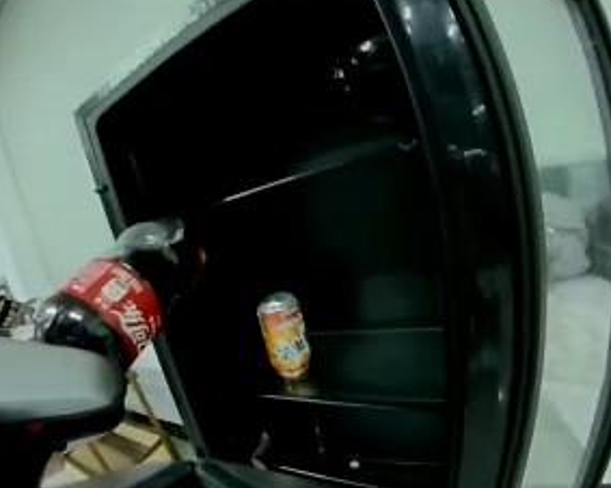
the can z distance from camera: 18 inches.
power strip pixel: Power strip not found.
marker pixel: No marker visible.
